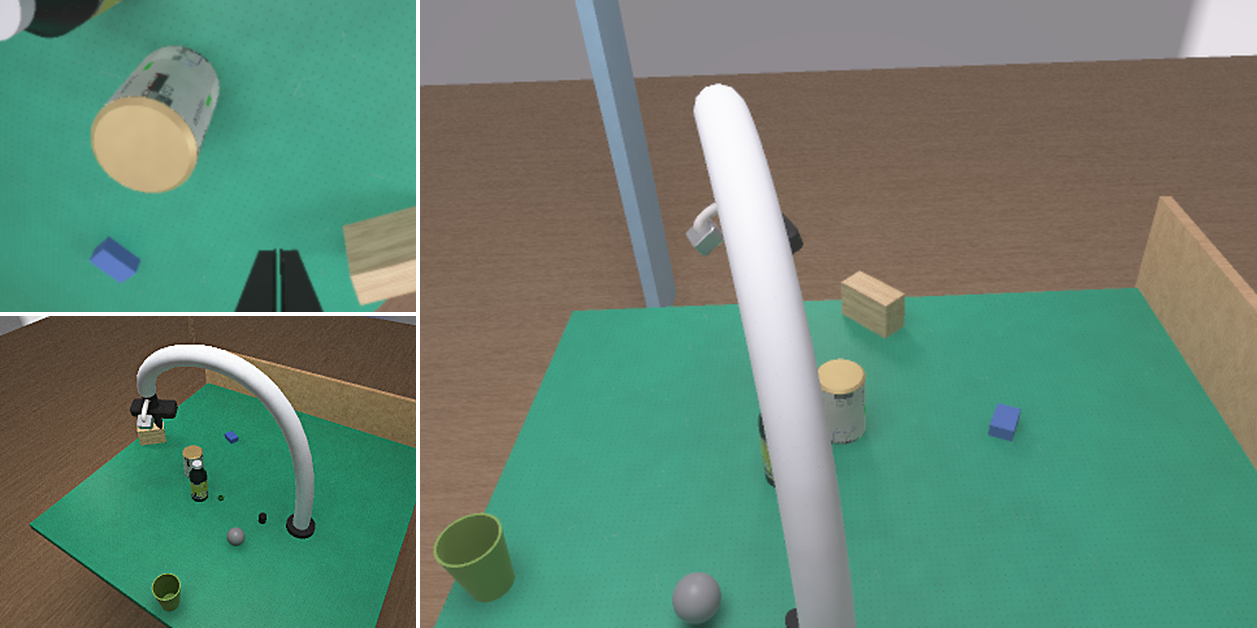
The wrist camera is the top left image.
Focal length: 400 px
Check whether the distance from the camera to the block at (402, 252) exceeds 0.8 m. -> Nope
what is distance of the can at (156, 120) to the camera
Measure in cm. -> 24.6
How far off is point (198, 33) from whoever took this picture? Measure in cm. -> 32.2
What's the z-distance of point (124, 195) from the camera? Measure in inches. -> 17.0
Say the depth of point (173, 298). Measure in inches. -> 20.6
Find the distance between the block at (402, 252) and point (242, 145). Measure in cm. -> 18.4
